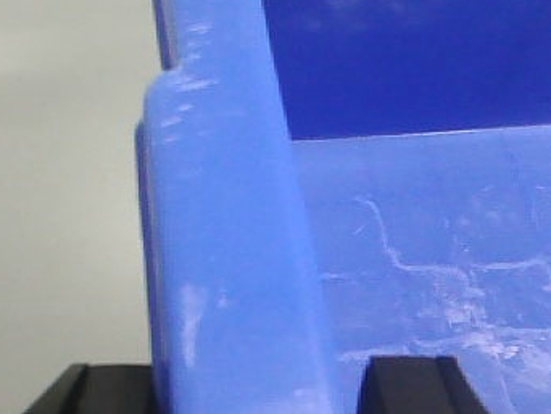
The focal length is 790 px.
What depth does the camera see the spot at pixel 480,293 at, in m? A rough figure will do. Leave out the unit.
0.30
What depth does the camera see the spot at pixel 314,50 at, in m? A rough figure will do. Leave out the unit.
0.28
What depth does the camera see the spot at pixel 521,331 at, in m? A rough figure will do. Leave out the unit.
0.29
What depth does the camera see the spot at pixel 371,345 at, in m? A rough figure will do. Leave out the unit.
0.30
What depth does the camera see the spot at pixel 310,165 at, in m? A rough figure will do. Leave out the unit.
0.34
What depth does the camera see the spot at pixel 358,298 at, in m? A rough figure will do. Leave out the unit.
0.31
